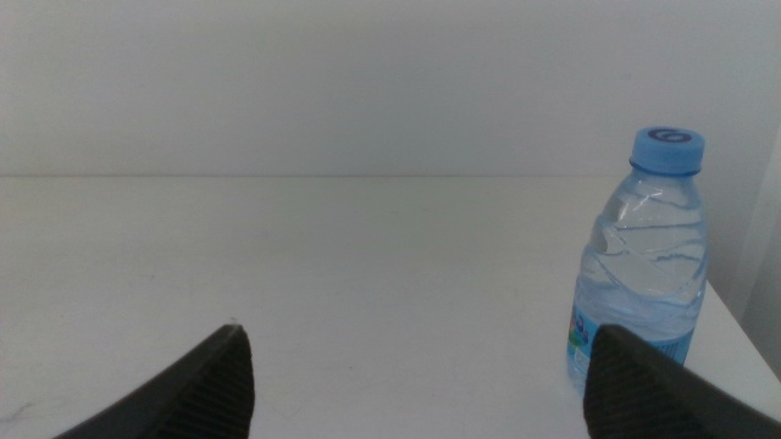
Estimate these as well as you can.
can u tell if the bottle at 643,261 is left or right of gripper
Right.
